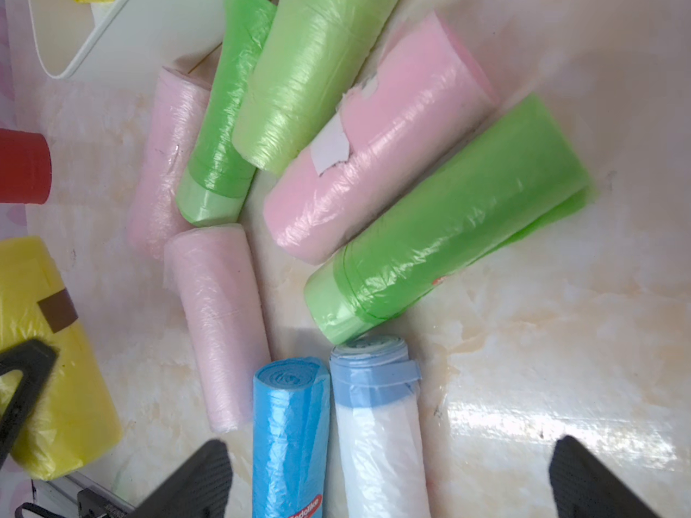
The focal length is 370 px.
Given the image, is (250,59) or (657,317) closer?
(657,317)

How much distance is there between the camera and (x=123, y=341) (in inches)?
17.42

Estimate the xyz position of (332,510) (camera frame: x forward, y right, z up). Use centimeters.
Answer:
(26.7, -0.8, -16.7)

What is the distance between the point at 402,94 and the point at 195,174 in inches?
6.68

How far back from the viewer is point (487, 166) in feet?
0.47

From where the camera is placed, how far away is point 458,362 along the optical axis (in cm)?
19.9

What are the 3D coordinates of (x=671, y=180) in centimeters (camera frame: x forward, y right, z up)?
(13.5, 13.4, 3.0)

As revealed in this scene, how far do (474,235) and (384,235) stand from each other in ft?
0.15

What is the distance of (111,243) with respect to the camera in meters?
0.45

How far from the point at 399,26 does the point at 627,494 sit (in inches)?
8.55

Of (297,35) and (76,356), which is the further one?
(76,356)

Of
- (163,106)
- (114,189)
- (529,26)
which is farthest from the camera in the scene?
(114,189)

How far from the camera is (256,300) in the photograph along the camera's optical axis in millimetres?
280

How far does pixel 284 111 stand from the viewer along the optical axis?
20.6cm

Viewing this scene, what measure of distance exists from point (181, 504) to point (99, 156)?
470 millimetres

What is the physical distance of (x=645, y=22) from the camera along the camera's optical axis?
0.14m

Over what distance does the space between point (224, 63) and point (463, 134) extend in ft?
0.53

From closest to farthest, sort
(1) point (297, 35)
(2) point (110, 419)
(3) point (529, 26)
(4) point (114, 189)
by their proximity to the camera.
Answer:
1. (3) point (529, 26)
2. (1) point (297, 35)
3. (2) point (110, 419)
4. (4) point (114, 189)

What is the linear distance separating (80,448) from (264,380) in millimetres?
102

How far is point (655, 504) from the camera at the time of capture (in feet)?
0.48

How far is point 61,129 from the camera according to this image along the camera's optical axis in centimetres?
50.7

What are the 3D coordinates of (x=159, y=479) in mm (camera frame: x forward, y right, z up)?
(415, -194, -217)
